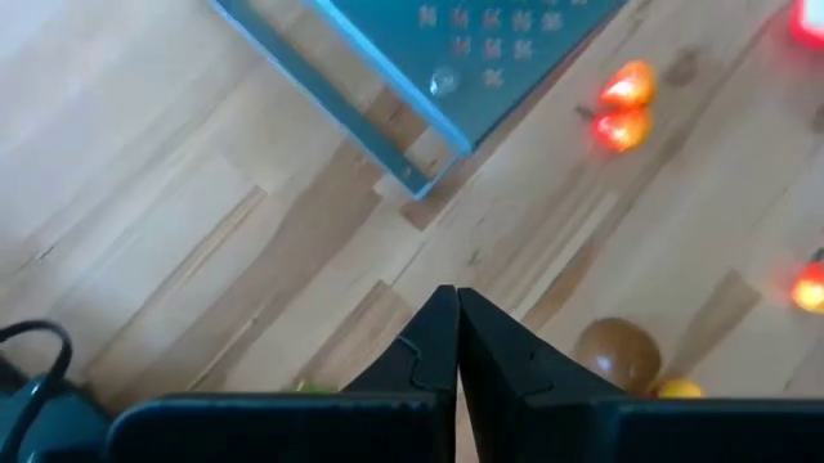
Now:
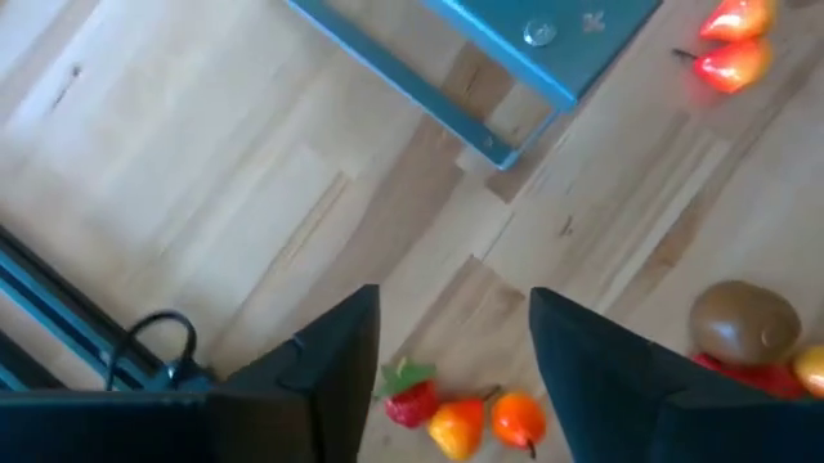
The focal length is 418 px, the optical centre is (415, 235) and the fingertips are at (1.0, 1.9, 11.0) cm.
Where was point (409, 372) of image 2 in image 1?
[309, 390]
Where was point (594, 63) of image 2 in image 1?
[490, 116]
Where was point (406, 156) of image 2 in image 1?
[324, 176]
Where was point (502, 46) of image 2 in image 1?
[407, 90]
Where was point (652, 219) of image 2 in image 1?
[550, 257]
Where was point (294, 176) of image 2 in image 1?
[205, 186]
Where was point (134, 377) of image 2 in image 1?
out of view
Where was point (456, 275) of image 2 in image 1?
[364, 299]
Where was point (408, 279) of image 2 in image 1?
[317, 300]
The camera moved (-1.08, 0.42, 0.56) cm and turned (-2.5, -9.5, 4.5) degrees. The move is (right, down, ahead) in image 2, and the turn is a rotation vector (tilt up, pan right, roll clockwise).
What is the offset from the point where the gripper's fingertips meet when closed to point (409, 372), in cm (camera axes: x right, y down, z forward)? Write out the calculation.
Same point in image 1: (309, 390)
Lens distortion: small, but the point shifts too little to triangulate reliably
Estimated depth: about 24.9 cm
Right of the camera = (x - centre x) * depth / focal length = (409 - 415) * 24.9 / 418 = -0.4 cm
Down from the camera = (y - centre y) * depth / focal length = (372 - 235) * 24.9 / 418 = 8.2 cm
From the fingertips = (right, down, depth) - fingertips = (-0.4, 8.2, 24.9) - (1.0, 1.9, 11.0) = (-1.4, 6.3, 13.9) cm
Is that point where the fingertips would close? no
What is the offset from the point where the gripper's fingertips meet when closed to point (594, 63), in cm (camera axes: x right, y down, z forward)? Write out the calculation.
Same point in image 1: (490, 116)
Lens distortion: small
With the camera's turn undone = (490, 116) rotated by (2.5, 9.5, -4.5) degrees = (555, 82)
Disparity in x = 555 - 594 = -39 px
Pixels from centre = 555 - 415 = 140 px
Depth = (focal length * move right - pixels from centre * move ahead) / disparity = (418 * (-1.08) - 140 * 0.56) / (-39) = (-451.44 - 78.4) / (-39) = -529.84 / (-39) = 13.6 cm
Right of the camera = (x - centre x) * depth / focal length = (594 - 415) * 13.6 / 418 = 5.8 cm
Down from the camera = (y - centre y) * depth / focal length = (63 - 235) * 13.6 / 418 = -5.6 cm
From the fingertips = (right, down, depth) - fingertips = (5.8, -5.6, 13.6) - (1.0, 1.9, 11.0) = (4.8, -7.5, 2.6) cm
Is that point where the fingertips would close? no
